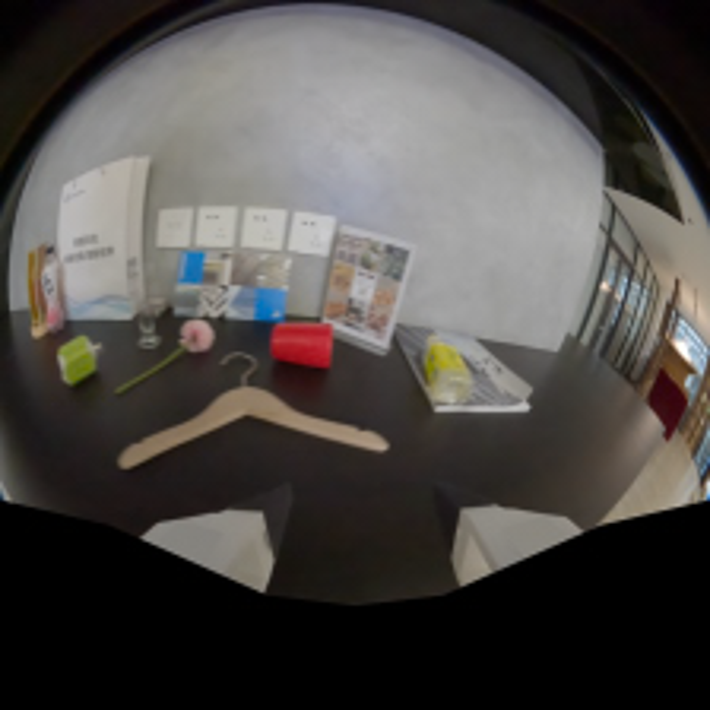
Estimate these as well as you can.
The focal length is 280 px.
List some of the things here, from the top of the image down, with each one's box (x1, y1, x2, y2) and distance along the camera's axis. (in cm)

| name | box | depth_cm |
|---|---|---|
| white wall socket | [197, 206, 238, 247] | 46.3 |
| white wall socket | [241, 209, 288, 250] | 48.9 |
| white wall socket | [155, 209, 193, 247] | 43.9 |
| white wall socket | [288, 212, 336, 257] | 51.2 |
| magazine | [323, 225, 415, 355] | 49.4 |
| magazine | [174, 250, 292, 323] | 51.6 |
| small glass | [136, 301, 162, 349] | 36.7 |
| pink flower | [181, 320, 216, 352] | 40.6 |
| red cup | [269, 323, 333, 368] | 40.3 |
| magazine | [396, 326, 532, 412] | 49.4 |
| yellow bottle | [425, 336, 472, 406] | 39.6 |
| wooden clothes hanger | [117, 352, 390, 469] | 32.8 |

